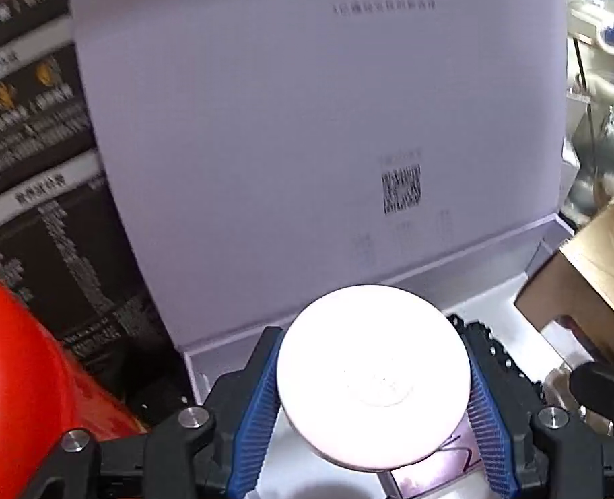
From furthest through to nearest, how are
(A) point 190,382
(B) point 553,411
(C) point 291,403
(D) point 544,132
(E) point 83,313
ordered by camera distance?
1. (A) point 190,382
2. (D) point 544,132
3. (E) point 83,313
4. (C) point 291,403
5. (B) point 553,411

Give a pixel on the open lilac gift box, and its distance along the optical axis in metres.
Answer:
[303, 58], 0.134 metres

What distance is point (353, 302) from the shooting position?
0.108 meters

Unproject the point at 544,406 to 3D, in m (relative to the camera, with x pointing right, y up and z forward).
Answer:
(0.050, -0.035, 0.074)

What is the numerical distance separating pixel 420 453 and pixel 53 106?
0.153 metres

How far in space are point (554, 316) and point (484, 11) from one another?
13.0 cm

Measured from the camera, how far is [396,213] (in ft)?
0.571

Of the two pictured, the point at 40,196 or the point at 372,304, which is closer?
the point at 372,304

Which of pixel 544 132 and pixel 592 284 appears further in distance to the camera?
pixel 544 132

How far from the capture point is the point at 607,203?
0.908ft

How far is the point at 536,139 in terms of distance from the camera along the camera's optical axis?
18.4cm

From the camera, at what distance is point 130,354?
0.601ft

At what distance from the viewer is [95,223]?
5.66 inches

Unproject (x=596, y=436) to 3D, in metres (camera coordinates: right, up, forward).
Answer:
(0.055, -0.039, 0.061)

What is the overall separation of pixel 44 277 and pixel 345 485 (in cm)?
16.4

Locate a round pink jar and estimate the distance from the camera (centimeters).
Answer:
(374, 398), 9.4 centimeters

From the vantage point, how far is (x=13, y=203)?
0.126m

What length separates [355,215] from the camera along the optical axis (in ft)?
0.551

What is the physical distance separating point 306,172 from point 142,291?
88 millimetres
